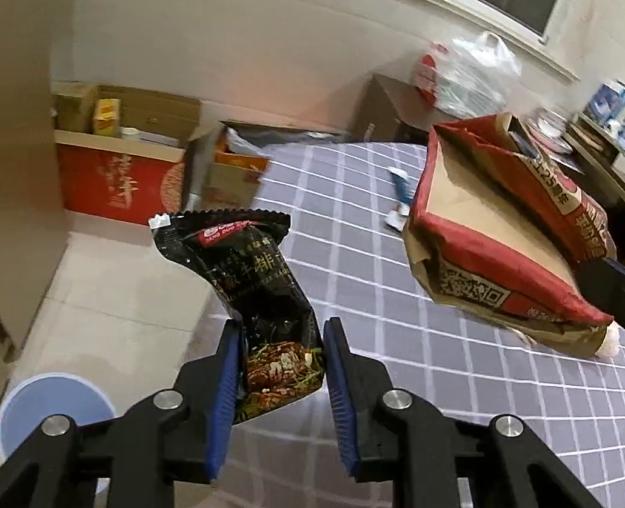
camera distance point 52,322 minus point 441,433	0.778 metres
Distance (point 441,433, point 246,234)	0.081 metres
point 8,296 camera distance	0.663 metres
estimated 3D distance, point 289,251 to point 547,423	0.255 metres
camera-to-point 246,234 distance	0.117 metres
